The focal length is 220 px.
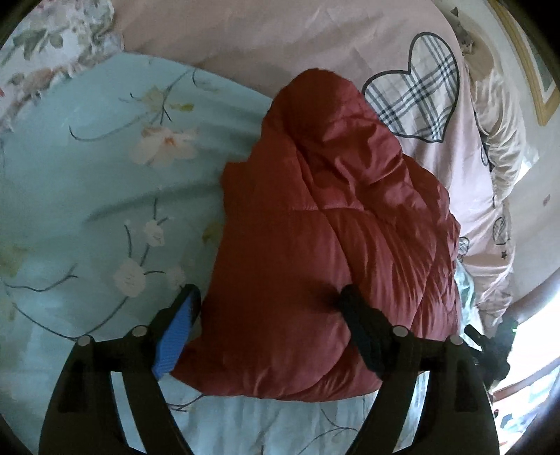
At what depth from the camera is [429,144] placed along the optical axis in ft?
0.927

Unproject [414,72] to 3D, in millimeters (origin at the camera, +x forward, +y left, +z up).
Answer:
(192, -205, 223)

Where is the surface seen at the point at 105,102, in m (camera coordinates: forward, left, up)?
(0.156, 0.185, 0.143)

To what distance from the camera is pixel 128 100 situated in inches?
6.75

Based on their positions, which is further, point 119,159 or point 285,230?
point 119,159

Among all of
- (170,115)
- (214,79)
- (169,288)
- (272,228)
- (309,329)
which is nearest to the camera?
(309,329)

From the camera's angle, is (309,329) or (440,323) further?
(440,323)

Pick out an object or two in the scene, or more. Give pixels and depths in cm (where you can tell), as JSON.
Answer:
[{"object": "red quilted jacket", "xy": [326, 245], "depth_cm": 12.0}, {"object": "light-blue floral bedsheet", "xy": [105, 196], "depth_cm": 14.1}, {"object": "floral pillow", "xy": [53, 42]}]

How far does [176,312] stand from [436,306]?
0.211 m

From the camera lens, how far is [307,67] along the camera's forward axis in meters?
0.221

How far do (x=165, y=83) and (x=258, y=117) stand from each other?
0.130 metres

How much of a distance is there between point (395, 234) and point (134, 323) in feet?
0.727

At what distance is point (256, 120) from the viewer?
0.244 m

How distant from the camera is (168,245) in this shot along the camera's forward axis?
163 millimetres

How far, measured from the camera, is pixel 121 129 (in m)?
0.162

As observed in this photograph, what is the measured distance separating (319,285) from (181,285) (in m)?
0.107

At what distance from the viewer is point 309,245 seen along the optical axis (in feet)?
0.383

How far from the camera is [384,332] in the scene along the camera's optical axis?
7.0 cm
